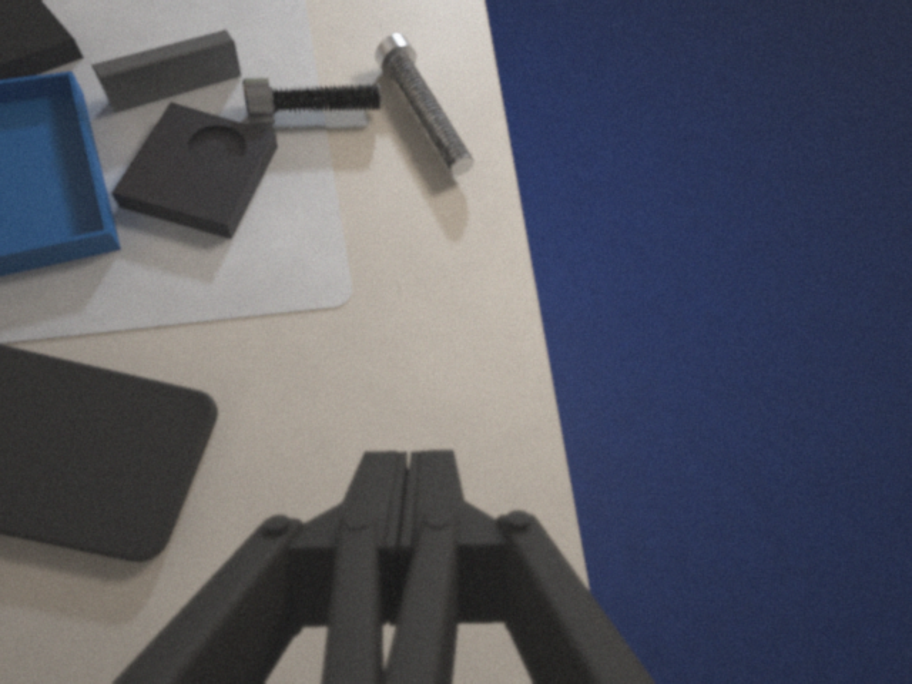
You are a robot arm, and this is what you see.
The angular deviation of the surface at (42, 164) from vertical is 90°.
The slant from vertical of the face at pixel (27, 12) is 90°.
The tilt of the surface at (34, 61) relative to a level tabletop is 89°.
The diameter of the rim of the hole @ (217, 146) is 3 cm.
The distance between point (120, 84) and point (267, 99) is 8 cm.
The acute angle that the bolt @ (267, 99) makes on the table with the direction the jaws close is 12°.
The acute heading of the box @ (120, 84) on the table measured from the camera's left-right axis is 34°.
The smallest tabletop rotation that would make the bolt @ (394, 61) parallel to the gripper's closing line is 64°.
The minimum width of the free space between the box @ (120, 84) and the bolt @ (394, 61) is 8 cm.
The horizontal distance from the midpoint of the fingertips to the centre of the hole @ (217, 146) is 23 cm.
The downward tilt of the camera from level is 63°.
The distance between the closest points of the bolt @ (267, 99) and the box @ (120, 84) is 2 cm.
